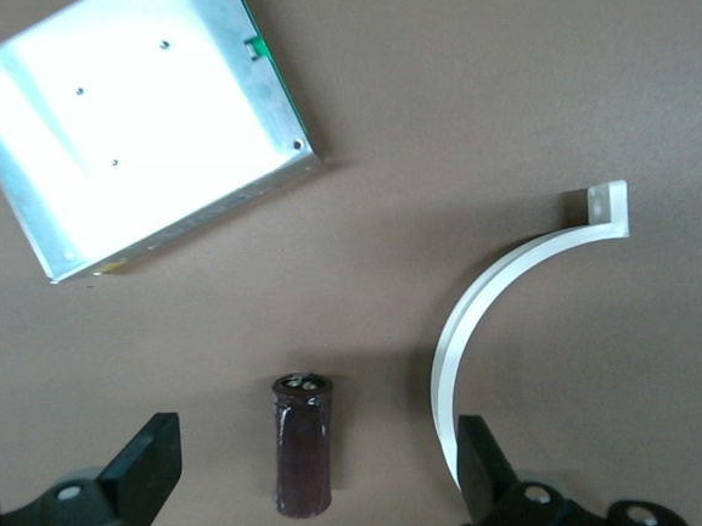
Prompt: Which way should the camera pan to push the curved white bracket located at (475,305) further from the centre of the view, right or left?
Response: left

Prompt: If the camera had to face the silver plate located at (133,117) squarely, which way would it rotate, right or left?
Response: left

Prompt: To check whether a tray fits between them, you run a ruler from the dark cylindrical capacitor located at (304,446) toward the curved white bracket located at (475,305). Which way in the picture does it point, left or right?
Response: right

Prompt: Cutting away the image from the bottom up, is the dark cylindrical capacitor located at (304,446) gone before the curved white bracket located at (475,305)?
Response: yes

